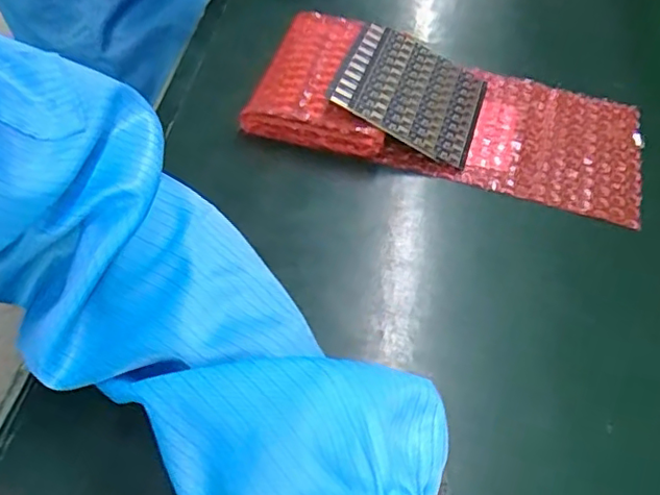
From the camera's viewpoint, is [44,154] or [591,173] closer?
[44,154]

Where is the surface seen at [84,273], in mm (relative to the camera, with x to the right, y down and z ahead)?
(-113, 12, 283)

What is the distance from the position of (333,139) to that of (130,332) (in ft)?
0.657

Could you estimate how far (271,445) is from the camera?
20.5 cm

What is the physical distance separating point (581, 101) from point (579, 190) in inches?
3.57

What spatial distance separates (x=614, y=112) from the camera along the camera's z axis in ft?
1.466

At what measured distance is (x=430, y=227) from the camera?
382 millimetres

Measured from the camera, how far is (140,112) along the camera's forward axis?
0.304m

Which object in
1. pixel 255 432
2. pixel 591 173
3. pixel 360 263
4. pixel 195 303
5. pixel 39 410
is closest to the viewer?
pixel 255 432

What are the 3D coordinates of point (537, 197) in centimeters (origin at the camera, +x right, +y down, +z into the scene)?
(13.7, -3.3, 39.9)

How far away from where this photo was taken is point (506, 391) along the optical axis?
32.3cm

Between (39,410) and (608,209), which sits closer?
(39,410)

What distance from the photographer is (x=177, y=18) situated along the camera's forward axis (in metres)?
0.674

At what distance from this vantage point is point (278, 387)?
0.219m

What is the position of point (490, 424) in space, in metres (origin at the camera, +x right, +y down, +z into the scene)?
(0.083, 0.092, 0.313)

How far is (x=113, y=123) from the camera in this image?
299 mm

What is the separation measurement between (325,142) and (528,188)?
138 millimetres

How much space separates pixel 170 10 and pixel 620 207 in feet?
1.695

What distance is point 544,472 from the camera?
300 millimetres

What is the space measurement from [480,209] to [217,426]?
9.35 inches

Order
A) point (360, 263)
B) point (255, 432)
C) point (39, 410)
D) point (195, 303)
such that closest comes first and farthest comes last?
point (255, 432) < point (195, 303) < point (39, 410) < point (360, 263)

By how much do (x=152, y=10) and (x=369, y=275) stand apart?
47.6 centimetres

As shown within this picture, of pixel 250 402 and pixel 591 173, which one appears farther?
pixel 591 173
